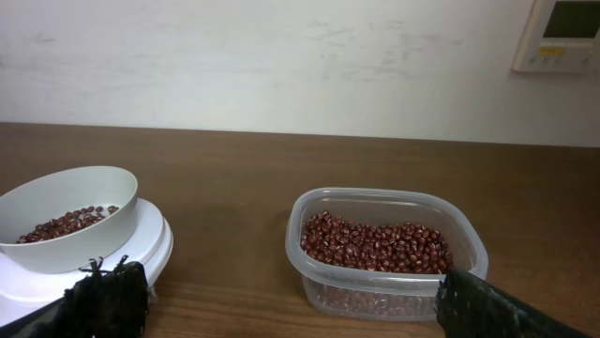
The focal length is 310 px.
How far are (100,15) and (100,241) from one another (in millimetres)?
494

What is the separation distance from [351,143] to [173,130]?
0.37 meters

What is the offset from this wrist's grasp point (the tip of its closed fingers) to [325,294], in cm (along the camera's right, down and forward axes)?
(2.4, 6.9, 15.6)

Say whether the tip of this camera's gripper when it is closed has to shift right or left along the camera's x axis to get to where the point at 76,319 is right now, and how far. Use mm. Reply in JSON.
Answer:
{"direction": "left", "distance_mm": 47}

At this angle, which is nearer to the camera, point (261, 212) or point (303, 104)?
point (261, 212)

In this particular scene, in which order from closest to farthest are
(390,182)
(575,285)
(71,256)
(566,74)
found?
(71,256), (575,285), (390,182), (566,74)

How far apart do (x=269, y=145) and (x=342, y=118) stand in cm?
15.7

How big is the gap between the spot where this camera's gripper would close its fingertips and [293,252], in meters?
0.15

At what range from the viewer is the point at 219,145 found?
1.908 ft

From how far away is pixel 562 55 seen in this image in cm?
51.5

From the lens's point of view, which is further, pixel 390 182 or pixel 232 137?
pixel 232 137

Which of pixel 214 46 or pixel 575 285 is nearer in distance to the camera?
pixel 575 285

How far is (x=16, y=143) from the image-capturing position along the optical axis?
580mm

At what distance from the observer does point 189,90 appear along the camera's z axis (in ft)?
2.00

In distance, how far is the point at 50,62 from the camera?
1.981ft

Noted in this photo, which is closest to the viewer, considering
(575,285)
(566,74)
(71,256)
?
(71,256)

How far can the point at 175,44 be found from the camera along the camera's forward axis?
56.9cm

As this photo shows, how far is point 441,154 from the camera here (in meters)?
0.56

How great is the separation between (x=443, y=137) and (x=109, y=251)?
0.59m

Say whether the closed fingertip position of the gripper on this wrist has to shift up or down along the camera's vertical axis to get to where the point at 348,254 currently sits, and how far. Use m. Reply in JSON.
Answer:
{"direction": "down", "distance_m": 0.043}

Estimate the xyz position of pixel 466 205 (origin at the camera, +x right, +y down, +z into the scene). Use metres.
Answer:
(0.237, 0.051, 0.424)

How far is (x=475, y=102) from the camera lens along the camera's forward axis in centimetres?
57.5

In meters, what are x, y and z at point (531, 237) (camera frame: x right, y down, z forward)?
(0.284, 0.083, 0.367)

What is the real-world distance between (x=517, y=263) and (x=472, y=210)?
0.313 feet

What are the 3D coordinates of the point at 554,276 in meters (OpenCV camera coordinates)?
(0.268, 0.112, 0.315)

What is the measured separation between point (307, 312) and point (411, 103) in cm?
45.4

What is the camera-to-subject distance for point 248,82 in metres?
0.59
